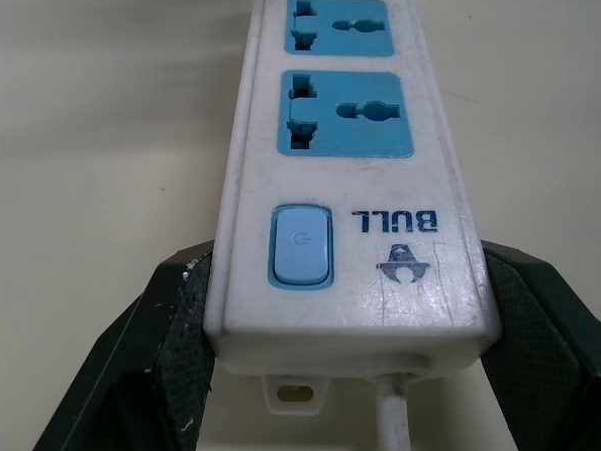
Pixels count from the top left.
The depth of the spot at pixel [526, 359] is 68 millimeters.
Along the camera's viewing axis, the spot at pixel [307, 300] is 74 millimeters out.
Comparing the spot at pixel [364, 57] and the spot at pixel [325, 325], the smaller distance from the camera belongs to the spot at pixel [325, 325].
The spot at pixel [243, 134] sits 100 millimeters from the camera.
